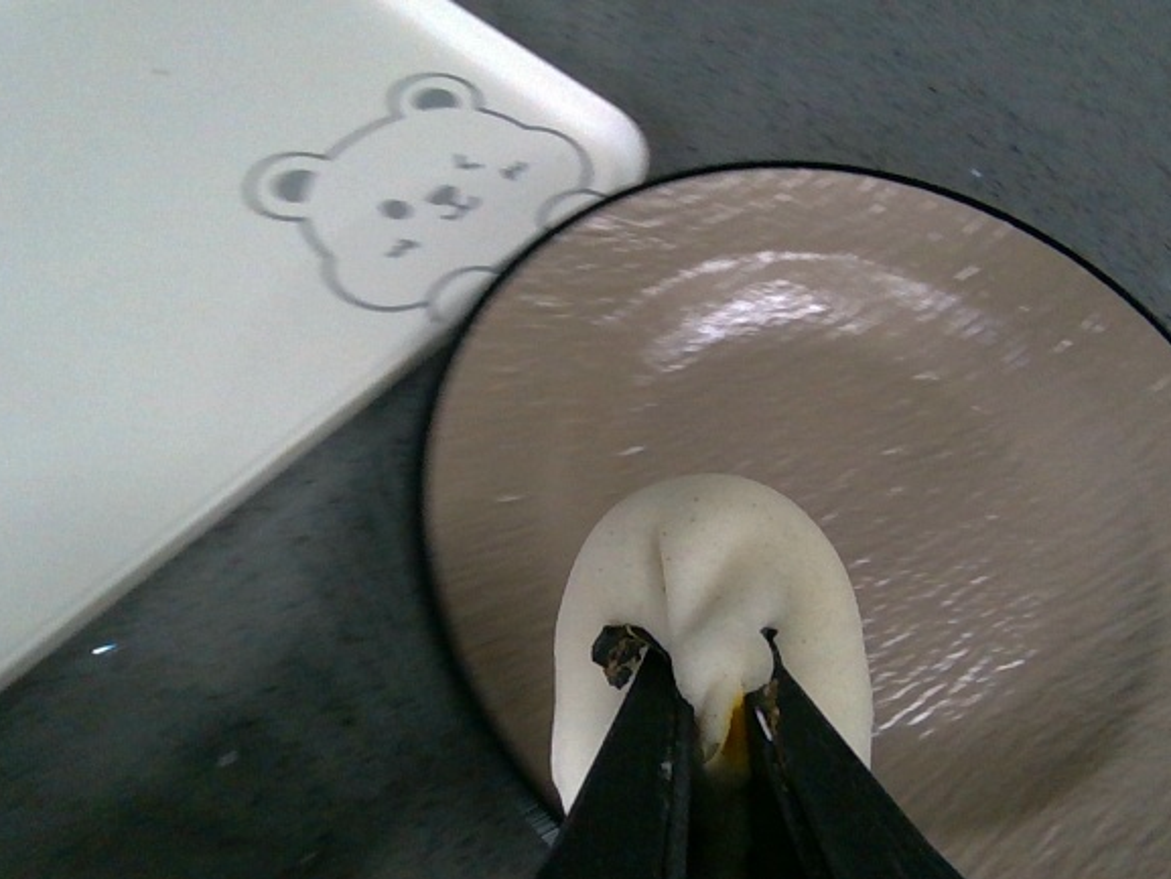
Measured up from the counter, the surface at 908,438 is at 1 inch.
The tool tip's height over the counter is 5 inches.
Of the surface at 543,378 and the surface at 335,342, the surface at 335,342 is lower.
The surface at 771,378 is 1 inch above the counter.
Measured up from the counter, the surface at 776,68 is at 0 inches.
